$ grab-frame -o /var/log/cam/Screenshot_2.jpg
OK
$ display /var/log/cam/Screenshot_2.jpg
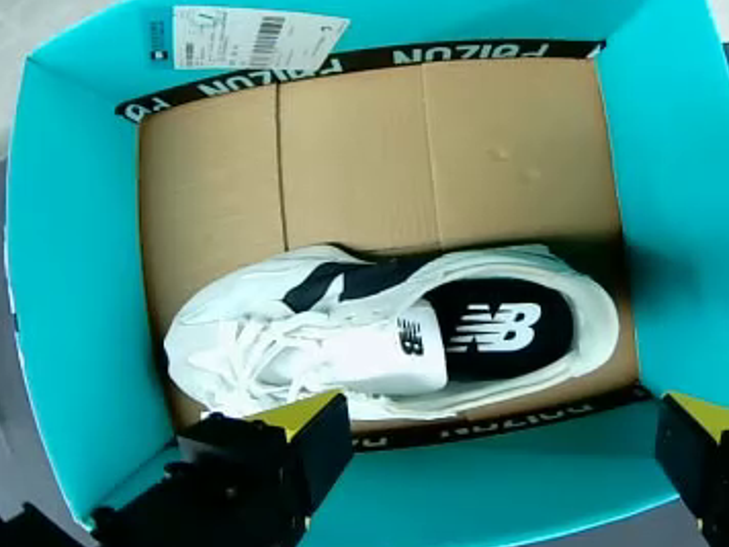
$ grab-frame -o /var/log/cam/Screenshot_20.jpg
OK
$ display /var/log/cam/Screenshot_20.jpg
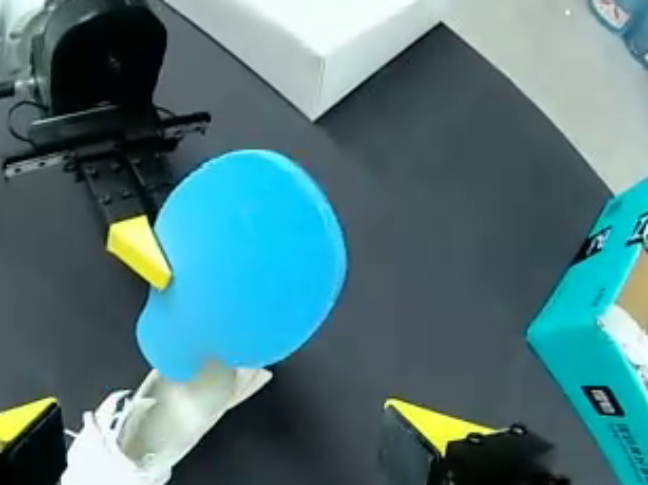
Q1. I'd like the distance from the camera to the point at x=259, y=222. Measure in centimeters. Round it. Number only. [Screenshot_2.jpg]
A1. 32

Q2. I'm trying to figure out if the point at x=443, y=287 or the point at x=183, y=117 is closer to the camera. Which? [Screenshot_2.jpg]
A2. point at x=443, y=287

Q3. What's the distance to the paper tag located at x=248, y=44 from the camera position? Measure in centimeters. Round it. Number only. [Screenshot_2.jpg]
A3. 24

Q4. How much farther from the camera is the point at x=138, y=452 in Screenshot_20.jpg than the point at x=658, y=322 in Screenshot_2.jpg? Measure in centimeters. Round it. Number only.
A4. 11

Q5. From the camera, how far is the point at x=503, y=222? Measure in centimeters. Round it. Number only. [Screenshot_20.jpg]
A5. 57

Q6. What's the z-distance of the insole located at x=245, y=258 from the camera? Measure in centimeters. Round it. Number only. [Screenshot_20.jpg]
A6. 17

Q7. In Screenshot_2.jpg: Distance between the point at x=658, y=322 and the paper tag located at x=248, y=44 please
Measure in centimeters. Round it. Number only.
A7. 33

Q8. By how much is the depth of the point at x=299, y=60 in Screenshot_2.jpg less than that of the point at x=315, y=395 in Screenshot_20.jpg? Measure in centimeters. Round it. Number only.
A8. 20

